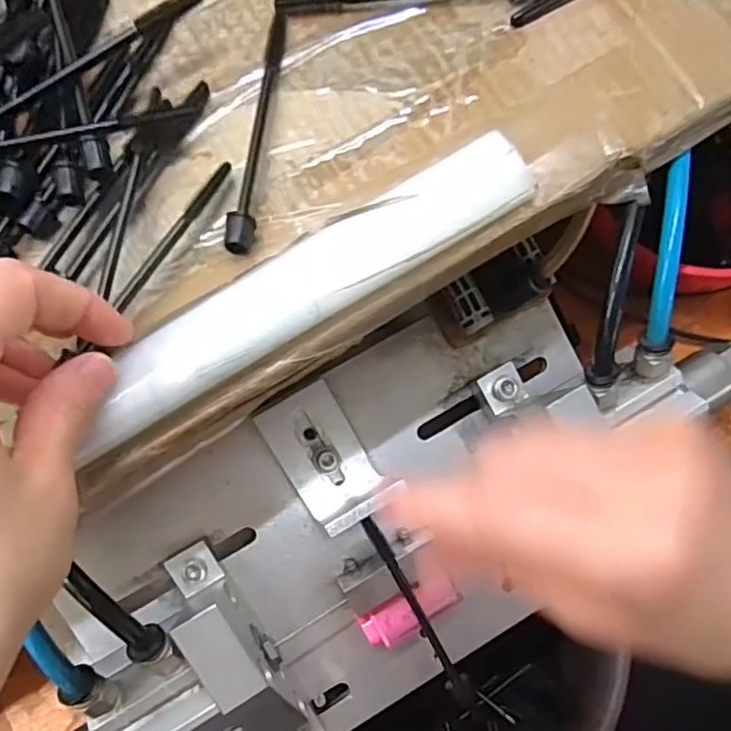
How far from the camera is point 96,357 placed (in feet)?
0.664

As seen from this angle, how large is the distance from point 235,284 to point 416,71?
111 millimetres

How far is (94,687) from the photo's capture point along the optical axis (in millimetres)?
211

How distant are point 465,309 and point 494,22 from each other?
0.107 m

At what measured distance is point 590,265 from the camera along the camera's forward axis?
1.246 ft

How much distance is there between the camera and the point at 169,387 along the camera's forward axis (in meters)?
0.212

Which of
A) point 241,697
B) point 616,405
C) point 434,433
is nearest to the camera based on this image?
point 241,697

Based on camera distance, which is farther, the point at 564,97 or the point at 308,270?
the point at 564,97

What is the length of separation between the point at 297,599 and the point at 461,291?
0.164 meters

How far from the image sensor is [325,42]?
27.1 centimetres

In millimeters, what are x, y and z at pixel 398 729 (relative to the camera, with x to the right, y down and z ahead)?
(25, 277, 433)

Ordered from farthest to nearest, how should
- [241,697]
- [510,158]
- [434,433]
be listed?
1. [434,433]
2. [510,158]
3. [241,697]

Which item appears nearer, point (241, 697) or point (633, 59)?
point (241, 697)

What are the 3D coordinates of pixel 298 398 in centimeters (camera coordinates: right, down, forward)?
(-3.1, 1.8, 29.5)

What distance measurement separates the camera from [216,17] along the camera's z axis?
0.905 ft

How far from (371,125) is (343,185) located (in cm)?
2.7

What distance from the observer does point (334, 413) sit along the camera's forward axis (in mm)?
297

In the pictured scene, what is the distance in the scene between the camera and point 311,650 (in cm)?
28.5

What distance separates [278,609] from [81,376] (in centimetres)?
15.1

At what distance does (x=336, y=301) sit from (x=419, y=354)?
0.327ft

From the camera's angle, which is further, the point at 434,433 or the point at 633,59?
the point at 434,433

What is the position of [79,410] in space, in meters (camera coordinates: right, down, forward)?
(-0.086, 0.015, 0.192)

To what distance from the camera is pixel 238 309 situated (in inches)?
8.67
